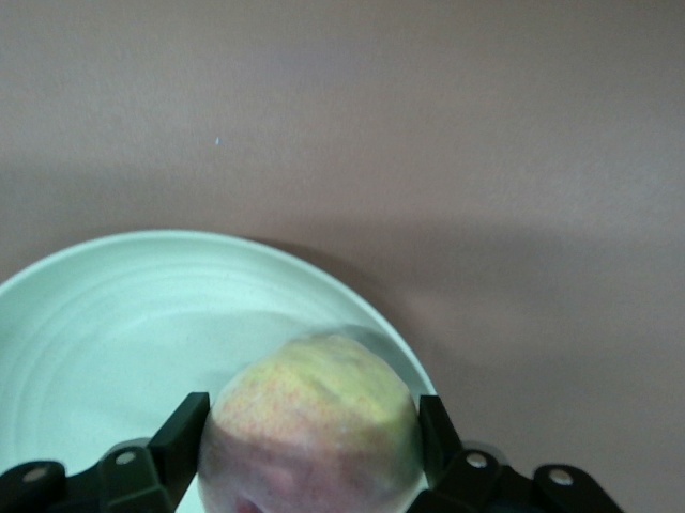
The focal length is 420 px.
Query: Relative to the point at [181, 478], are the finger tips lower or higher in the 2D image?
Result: The finger tips are higher in the 2D image.
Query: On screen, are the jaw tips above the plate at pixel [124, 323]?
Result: No.
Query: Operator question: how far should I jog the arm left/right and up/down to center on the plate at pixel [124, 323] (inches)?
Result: Shift 3 inches to the left and 1 inch up.
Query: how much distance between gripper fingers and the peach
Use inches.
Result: That's about 2 inches.
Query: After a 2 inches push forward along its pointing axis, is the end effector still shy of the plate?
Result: No
